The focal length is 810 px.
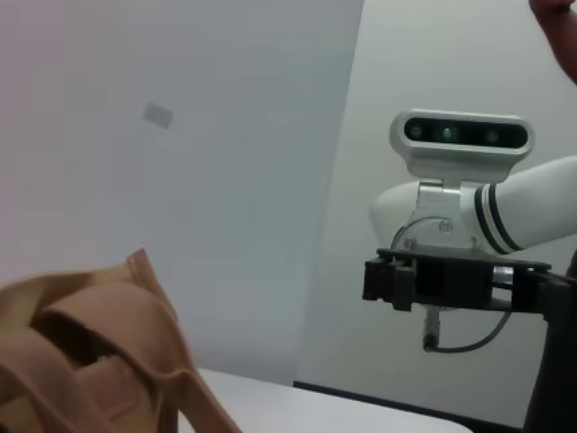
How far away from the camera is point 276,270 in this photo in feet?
3.131

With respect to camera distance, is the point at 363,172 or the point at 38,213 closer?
the point at 38,213

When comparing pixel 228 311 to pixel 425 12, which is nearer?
pixel 228 311

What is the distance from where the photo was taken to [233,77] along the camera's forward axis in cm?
92.8

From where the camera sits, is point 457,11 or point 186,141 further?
point 457,11

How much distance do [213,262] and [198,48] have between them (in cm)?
24.8

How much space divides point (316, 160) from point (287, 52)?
0.126 m

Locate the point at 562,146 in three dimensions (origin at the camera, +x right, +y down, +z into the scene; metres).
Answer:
(0.714, -0.181, 2.105)

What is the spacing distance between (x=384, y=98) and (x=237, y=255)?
1.260 m

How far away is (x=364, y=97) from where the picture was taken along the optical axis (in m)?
2.129

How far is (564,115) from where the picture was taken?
2.092 meters

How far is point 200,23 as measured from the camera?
3.034ft

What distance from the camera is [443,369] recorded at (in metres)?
2.276

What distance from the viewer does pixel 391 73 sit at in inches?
83.10

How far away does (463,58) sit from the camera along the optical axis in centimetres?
208.4

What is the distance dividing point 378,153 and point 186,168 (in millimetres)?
1270

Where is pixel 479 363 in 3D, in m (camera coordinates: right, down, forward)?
(0.533, 0.410, 2.286)

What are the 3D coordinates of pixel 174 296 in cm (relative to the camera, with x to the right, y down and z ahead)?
(-13.4, 9.5, 97.2)

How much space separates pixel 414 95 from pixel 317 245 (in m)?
1.255

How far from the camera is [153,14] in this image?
3.048 ft

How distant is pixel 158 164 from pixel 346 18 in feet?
0.896
